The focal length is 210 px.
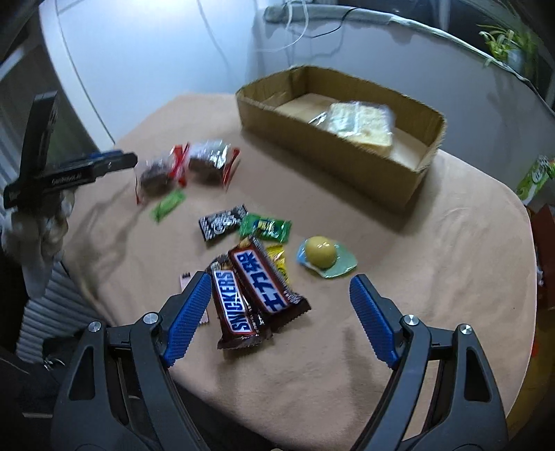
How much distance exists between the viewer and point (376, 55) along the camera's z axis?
1.505ft

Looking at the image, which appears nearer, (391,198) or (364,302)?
(364,302)

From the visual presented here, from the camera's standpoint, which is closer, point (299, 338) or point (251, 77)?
point (299, 338)

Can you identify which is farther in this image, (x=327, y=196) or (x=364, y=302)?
(x=327, y=196)

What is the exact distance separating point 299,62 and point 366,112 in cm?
57.0

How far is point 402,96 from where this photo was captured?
23.7 centimetres

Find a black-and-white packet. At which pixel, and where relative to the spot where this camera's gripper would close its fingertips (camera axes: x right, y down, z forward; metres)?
(222, 222), offset (-0.056, -0.034, 0.073)

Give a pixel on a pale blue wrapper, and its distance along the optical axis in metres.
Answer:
(321,256), 0.173 metres

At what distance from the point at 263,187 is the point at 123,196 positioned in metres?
0.216

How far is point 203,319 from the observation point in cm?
16.0

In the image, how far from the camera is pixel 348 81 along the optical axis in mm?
283

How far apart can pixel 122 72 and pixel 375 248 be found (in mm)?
572

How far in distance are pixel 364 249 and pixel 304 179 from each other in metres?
0.104

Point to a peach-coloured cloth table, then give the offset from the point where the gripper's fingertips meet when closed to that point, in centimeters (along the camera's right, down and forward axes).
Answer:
(399, 295), offset (10.5, 3.0, 2.9)

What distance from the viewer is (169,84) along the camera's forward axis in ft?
1.379

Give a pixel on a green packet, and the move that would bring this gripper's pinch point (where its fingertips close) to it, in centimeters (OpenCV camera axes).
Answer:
(267, 227), offset (-1.2, -2.9, 7.3)

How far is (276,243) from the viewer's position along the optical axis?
0.648ft

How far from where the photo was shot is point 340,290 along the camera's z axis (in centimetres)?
16.8

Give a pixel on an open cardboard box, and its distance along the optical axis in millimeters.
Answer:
[312, 138], 209 millimeters

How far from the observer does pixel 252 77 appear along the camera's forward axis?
68.0cm

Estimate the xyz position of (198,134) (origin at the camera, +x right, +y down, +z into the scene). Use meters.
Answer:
(-0.133, -0.141, 0.317)

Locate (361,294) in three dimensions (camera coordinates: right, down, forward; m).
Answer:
(0.042, 0.038, 0.098)
